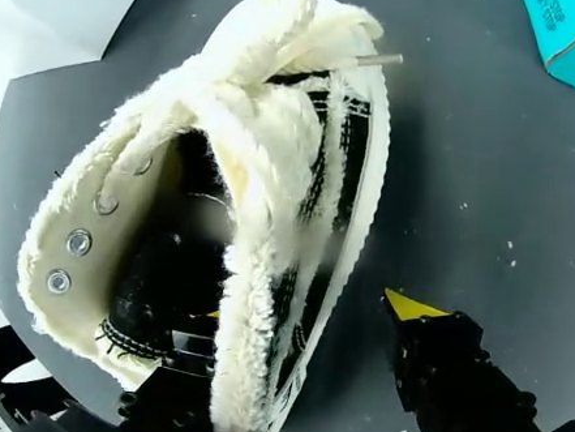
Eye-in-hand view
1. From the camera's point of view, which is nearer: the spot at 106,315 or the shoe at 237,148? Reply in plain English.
the shoe at 237,148
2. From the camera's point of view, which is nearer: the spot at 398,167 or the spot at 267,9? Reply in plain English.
the spot at 267,9
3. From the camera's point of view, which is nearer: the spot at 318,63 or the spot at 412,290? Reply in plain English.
the spot at 318,63
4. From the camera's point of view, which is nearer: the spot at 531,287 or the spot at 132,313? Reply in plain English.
the spot at 132,313
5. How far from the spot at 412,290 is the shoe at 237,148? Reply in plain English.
Estimated: 11.4 cm.
